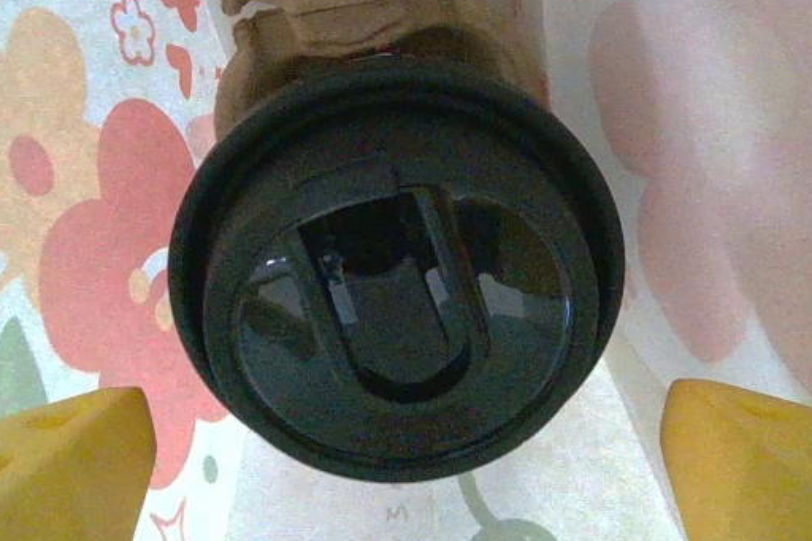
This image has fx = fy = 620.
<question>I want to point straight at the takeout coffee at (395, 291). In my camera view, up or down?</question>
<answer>up</answer>
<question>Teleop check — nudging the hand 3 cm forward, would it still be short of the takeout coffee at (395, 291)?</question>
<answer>no</answer>
